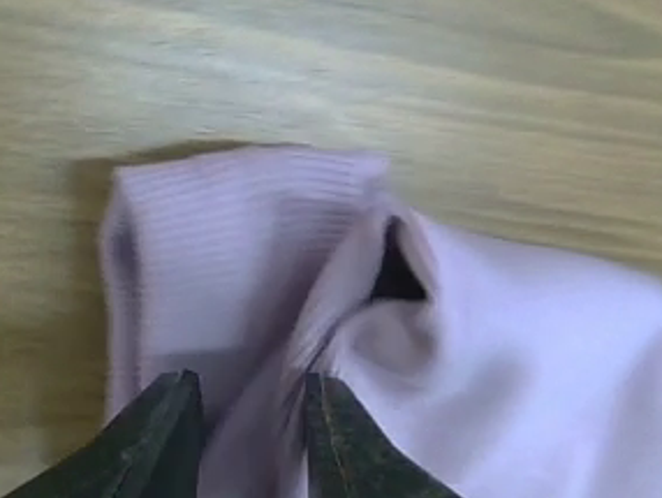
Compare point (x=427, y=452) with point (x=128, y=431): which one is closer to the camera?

point (x=128, y=431)

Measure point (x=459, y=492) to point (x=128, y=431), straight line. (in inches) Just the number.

4.0

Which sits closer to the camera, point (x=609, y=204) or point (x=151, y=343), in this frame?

point (x=151, y=343)

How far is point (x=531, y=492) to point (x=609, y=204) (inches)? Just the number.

2.8

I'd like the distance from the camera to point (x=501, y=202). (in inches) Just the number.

8.0

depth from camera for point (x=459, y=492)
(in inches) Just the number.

7.6

